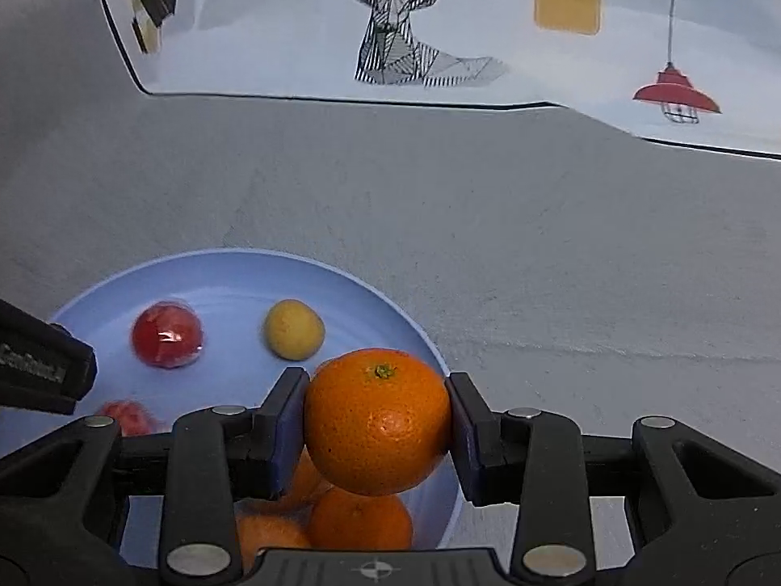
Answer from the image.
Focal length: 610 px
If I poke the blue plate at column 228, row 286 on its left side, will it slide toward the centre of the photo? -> yes
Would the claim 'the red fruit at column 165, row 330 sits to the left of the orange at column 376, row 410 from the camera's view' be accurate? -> yes
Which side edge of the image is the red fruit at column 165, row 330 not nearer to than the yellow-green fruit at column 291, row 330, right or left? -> right
